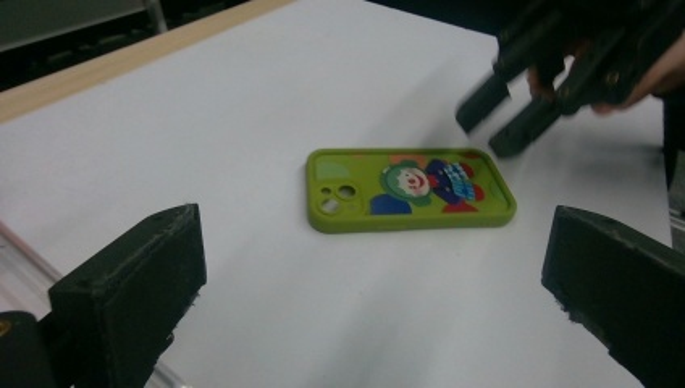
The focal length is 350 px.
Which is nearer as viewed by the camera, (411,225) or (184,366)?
(184,366)

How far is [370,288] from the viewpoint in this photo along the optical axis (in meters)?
0.214

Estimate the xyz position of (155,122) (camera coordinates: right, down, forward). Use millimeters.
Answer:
(-166, -64, 310)

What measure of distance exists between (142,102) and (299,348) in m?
0.276

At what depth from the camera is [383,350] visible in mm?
189

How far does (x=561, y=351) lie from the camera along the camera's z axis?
0.644ft

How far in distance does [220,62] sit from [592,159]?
1.275 feet

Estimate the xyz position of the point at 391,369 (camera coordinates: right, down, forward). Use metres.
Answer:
(0.026, 0.092, 0.183)

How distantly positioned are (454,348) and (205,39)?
426 mm

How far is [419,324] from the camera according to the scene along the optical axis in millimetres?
201

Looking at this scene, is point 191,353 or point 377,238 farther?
point 377,238

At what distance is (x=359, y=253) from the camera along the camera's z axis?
0.231m

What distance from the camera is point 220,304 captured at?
0.199m

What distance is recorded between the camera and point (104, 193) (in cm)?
25.0

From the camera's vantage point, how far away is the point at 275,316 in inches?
7.75

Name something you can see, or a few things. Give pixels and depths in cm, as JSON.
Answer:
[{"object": "case", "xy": [407, 189], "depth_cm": 25.8}]

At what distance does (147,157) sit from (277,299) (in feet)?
0.544

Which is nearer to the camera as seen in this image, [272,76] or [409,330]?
[409,330]
